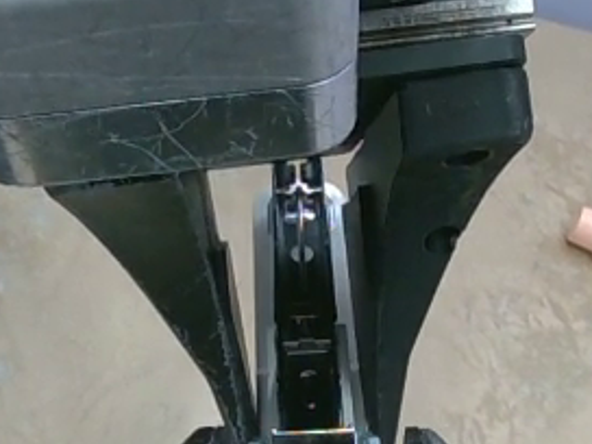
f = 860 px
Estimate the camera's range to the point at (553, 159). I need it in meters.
Maybe 0.623 m.

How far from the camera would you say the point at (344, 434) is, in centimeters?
12.5 cm or so.

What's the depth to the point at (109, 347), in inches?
17.3 in.

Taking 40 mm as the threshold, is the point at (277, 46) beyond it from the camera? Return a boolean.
True

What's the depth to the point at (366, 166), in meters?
The camera is 0.148 m from the point at (366, 166).

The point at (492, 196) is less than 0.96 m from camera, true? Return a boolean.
True

